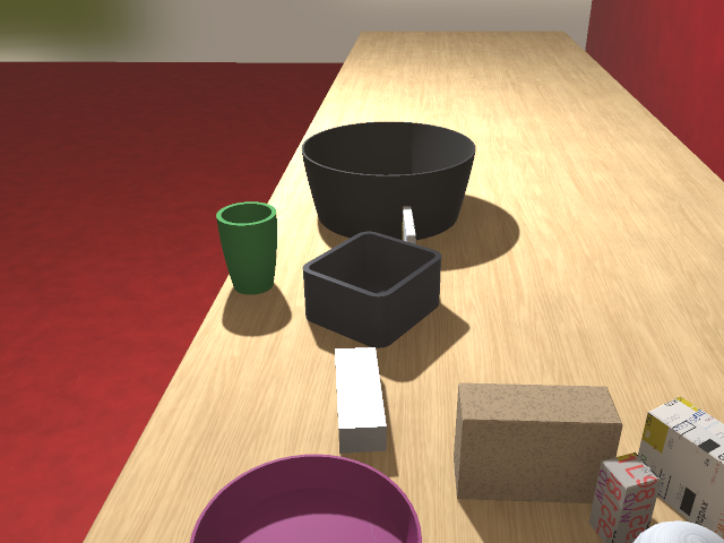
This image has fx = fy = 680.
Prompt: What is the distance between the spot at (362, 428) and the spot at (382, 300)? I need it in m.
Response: 0.128

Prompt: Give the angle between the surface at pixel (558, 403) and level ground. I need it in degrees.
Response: 0

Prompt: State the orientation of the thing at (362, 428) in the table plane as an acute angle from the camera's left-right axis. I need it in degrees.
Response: 86

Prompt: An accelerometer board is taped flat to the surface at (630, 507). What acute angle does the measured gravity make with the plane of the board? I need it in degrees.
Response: 0

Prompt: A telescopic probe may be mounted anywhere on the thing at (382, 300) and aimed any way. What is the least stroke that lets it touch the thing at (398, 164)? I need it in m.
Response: 0.069

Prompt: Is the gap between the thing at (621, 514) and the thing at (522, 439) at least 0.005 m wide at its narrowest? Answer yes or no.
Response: yes

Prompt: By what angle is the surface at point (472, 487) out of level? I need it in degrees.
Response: 90

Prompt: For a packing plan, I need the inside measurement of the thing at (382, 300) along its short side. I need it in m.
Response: 0.081

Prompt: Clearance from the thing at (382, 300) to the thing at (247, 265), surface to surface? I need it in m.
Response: 0.050

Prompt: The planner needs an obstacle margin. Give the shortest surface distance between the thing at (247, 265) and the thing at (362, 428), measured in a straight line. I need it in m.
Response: 0.143

